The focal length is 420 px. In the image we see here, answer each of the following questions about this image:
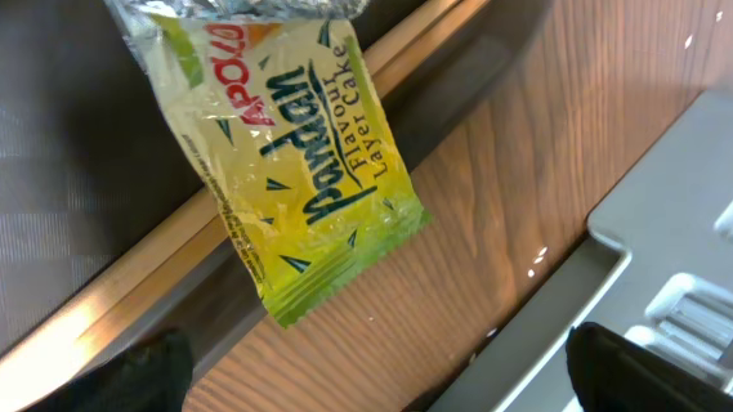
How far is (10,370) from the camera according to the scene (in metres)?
0.104

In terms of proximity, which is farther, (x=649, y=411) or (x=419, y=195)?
(x=419, y=195)

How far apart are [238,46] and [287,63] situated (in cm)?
1.2

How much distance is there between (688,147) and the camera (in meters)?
0.263

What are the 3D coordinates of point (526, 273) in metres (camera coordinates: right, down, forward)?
(0.094, 0.040, 0.242)

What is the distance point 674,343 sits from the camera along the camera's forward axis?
0.663ft

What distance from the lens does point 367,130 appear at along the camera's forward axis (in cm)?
11.9

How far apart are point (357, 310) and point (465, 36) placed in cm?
11.1

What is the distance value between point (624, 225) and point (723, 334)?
73 mm

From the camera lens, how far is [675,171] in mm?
255

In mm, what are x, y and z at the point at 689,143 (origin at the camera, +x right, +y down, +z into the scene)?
(212, -41, 264)

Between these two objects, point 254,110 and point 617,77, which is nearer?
point 254,110

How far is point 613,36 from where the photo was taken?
19.7cm

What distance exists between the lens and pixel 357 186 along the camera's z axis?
0.121 meters

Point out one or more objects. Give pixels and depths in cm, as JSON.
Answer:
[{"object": "yellow-green packet", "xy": [293, 160], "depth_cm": 10.6}, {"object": "wooden chopsticks", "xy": [430, 30], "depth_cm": 12.6}]

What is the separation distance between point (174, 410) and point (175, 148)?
0.197 feet

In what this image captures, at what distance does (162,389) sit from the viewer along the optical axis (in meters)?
0.085

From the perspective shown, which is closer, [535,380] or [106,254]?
[106,254]
